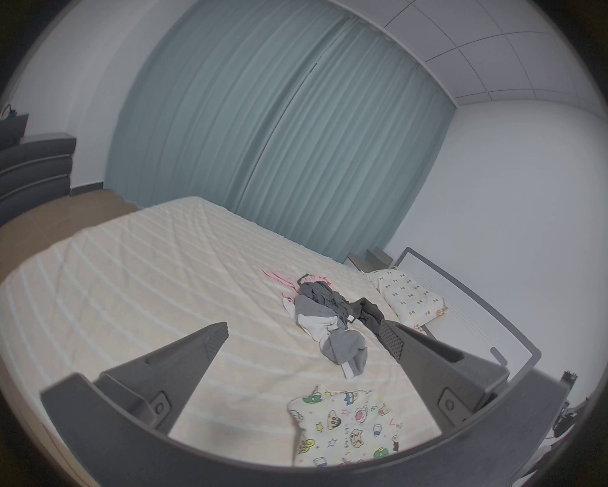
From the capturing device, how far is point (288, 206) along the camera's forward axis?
5.000 feet

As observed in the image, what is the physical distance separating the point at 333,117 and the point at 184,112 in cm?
134.9

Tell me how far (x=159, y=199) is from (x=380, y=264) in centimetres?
241.1

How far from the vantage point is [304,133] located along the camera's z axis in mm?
1272

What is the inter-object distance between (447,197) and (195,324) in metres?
2.074

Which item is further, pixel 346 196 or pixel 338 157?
pixel 346 196

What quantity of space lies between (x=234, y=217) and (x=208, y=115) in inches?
37.94

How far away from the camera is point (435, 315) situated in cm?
92.3

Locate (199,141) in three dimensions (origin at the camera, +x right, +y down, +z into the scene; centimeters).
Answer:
(-91.4, -90.0, 116.0)

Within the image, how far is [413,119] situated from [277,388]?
232.1cm

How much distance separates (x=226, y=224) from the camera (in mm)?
1007

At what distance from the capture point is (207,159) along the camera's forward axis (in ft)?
4.059

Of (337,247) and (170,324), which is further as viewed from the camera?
(337,247)

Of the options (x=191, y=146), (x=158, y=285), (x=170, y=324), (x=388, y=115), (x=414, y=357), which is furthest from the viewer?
(x=388, y=115)

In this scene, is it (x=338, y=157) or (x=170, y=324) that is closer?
(x=170, y=324)

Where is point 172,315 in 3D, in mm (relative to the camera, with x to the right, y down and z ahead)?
(-343, 188, 339)

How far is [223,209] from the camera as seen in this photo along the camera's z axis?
4.011 ft

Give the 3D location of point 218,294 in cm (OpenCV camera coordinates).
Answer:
(-27.9, 16.8, 49.7)

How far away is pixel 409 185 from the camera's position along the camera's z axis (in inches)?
63.56

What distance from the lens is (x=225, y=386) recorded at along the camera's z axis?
0.861 ft

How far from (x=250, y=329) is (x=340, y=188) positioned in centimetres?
144.7

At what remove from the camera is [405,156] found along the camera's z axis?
1.466 meters

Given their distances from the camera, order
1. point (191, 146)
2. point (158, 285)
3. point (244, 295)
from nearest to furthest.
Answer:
1. point (158, 285)
2. point (244, 295)
3. point (191, 146)
